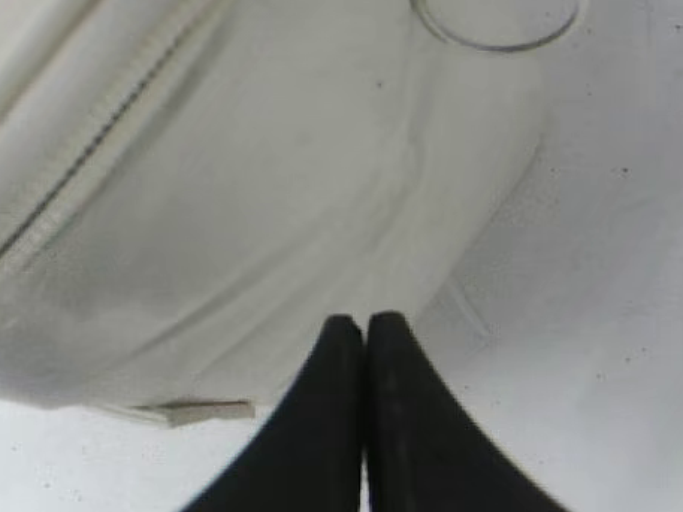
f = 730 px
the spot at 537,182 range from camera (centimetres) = 17.4
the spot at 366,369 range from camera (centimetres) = 10.1
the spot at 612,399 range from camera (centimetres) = 15.9
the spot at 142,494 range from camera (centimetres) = 20.8
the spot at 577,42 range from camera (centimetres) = 17.6
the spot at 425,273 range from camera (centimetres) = 18.1
